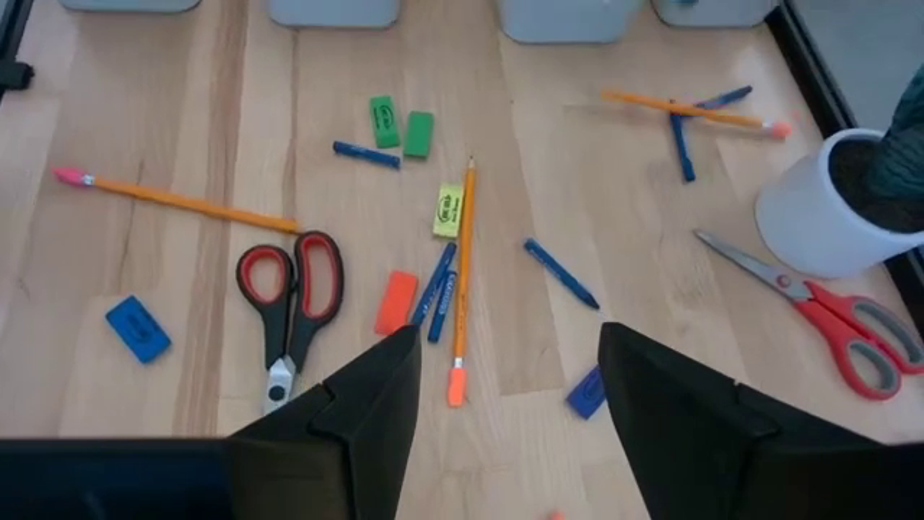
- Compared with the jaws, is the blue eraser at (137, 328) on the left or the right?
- That's left.
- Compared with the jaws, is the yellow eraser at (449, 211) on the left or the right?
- That's left.
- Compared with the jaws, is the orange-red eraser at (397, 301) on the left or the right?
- That's left.
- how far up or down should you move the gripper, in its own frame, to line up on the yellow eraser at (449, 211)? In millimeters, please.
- Go 37 millimeters down.
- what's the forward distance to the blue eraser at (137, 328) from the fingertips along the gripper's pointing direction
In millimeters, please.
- Around 180 millimeters forward.
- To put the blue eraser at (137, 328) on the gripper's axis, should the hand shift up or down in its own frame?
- Move down.
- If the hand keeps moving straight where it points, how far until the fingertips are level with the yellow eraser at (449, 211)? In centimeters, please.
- Close to 26.5 centimeters.
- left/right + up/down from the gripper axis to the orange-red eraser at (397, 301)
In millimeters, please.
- Shift 59 millimeters left and 89 millimeters down.
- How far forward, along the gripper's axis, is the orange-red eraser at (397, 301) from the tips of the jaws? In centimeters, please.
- Around 21.0 centimeters to go.
